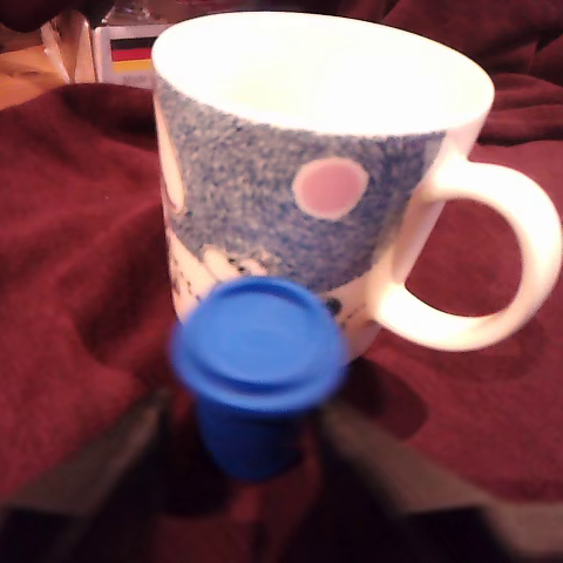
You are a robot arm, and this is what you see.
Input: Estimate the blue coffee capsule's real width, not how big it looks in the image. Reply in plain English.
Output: Close to 3.3 cm.
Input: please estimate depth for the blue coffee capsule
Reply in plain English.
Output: Approximately 10.7 cm.
